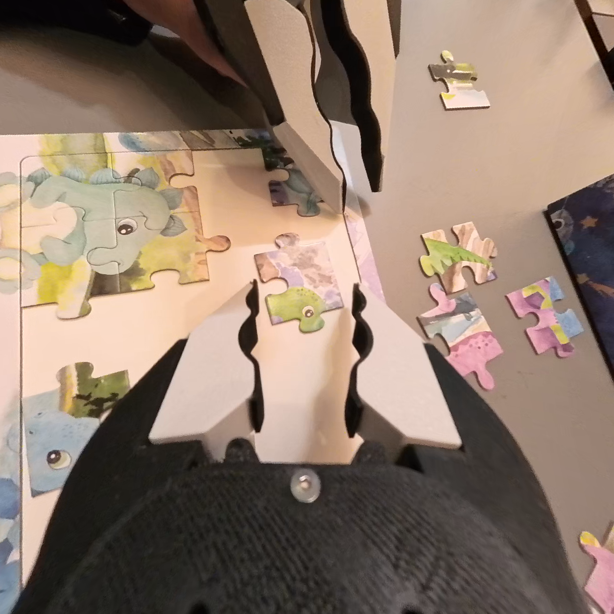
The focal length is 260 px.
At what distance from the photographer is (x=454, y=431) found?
63 mm

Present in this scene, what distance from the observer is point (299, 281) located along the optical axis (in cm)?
16.2

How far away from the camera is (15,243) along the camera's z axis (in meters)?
0.14

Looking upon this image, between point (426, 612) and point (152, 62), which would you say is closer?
point (426, 612)

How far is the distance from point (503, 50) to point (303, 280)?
31.0 centimetres

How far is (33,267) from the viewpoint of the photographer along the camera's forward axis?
0.14 meters

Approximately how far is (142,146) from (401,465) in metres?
0.22

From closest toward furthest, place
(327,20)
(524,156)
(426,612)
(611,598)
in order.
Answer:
(426,612), (327,20), (611,598), (524,156)

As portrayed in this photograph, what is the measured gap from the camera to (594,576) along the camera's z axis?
0.15 metres

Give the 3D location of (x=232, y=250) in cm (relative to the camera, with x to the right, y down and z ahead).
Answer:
(-4.6, -3.5, 16.0)

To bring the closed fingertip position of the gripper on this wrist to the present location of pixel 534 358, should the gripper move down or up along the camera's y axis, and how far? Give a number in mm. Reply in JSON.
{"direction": "down", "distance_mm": 50}

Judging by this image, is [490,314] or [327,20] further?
[490,314]

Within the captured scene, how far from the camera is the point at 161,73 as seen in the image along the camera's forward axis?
17.9cm

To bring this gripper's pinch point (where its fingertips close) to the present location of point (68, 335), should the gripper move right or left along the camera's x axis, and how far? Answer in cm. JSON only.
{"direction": "left", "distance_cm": 12.5}

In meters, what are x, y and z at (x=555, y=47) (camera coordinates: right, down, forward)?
(0.252, -0.263, 0.261)

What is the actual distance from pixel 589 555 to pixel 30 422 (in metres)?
0.32

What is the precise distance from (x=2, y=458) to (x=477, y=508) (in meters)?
0.19

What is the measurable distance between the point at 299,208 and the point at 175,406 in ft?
0.47

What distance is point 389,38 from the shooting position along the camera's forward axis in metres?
0.13

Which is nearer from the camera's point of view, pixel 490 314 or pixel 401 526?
pixel 401 526

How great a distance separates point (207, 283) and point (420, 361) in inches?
4.84

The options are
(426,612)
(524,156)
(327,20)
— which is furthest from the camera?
(524,156)

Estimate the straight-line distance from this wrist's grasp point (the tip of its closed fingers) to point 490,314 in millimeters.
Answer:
134

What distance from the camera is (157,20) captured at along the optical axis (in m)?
0.14

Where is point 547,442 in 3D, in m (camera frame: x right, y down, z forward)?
(0.155, 0.087, 0.166)

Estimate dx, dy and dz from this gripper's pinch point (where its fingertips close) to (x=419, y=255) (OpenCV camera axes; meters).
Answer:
(0.079, -0.022, 0.030)

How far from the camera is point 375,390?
74 millimetres
